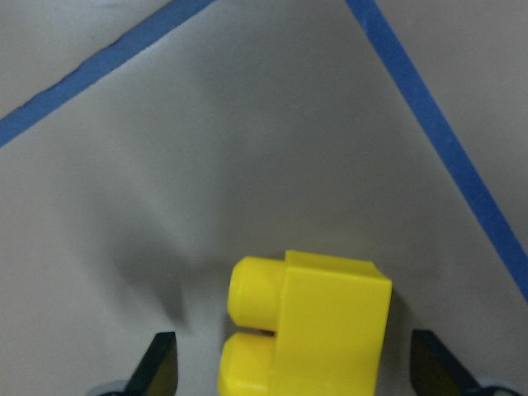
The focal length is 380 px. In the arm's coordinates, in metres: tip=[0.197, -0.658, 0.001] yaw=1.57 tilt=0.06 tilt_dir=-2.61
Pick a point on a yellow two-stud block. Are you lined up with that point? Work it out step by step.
Yellow two-stud block: at (331, 322)
Going straight down, the gripper lands at: (295, 336)
Error right in the image: about 0.010 m
Error up in the image: about 0.018 m
Image right, in the arm's axes = (cos(yaw), sin(yaw)) = (cos(1.57), sin(1.57)) = (0.001, 1.000)
Image up, in the arm's axes = (-sin(yaw), cos(yaw)) = (-1.000, 0.001)
Move = error right * image right + error up * image up = 0.010 * (0.001, 1.000) + 0.018 * (-1.000, 0.001) = (-0.018, 0.010) m
Goal = tip + move = (0.197, -0.658) + (-0.018, 0.010) = (0.179, -0.648) m
Length of the move = sqrt((-0.018)^2 + 0.010^2) = 0.021 m
Lined up (within 0.02 m)? 0.021 >= 0.02, so no
